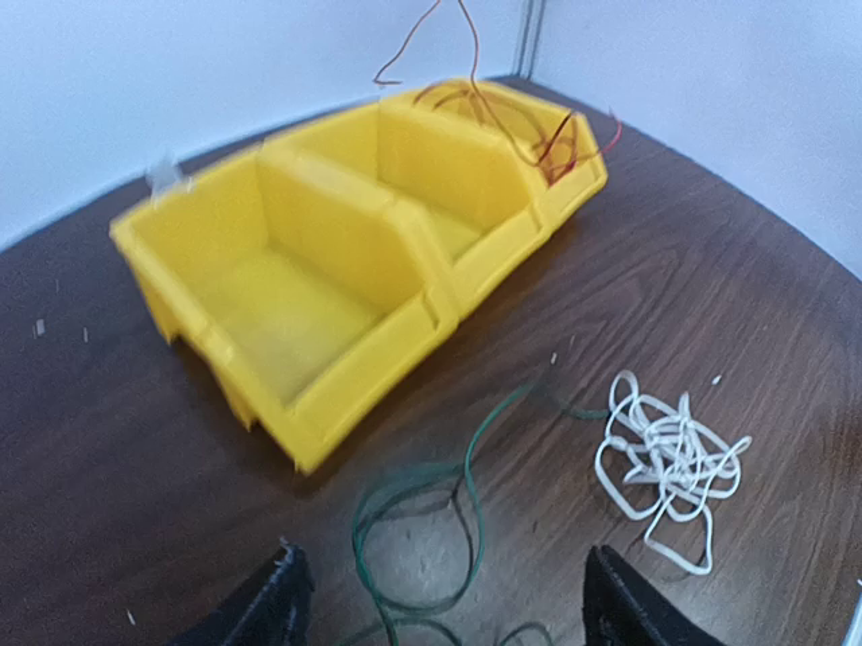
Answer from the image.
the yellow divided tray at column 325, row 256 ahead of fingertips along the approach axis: 8.6 in
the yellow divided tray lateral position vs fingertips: 3.1 in left
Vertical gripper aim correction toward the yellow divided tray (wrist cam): up
